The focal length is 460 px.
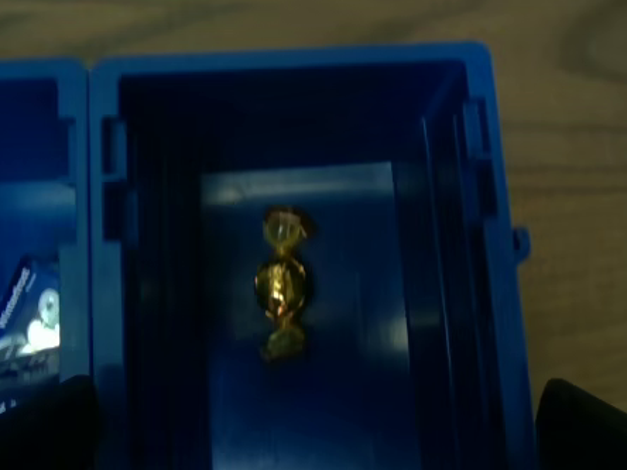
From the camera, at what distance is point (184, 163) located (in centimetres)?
16.6

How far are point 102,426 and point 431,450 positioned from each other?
0.370ft

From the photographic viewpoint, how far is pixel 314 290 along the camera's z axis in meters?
0.185

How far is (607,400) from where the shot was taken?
191 millimetres

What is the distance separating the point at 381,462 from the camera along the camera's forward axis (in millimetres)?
176

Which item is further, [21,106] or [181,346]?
[181,346]

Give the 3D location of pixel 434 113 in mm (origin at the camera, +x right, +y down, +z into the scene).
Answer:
(37, -37, 141)

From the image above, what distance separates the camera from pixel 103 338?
0.103 meters

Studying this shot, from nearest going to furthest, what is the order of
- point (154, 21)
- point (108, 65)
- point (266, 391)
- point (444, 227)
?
point (108, 65) < point (444, 227) < point (266, 391) < point (154, 21)

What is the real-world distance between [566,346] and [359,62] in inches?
6.03

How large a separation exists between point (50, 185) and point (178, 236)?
0.236ft

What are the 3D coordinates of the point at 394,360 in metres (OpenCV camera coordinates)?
(0.032, 0.050, 0.182)

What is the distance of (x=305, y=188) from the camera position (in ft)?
0.622

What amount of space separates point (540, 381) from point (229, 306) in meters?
0.133

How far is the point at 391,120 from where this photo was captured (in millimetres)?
152

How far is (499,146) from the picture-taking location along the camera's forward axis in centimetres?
11.3

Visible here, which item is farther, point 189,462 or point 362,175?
point 362,175
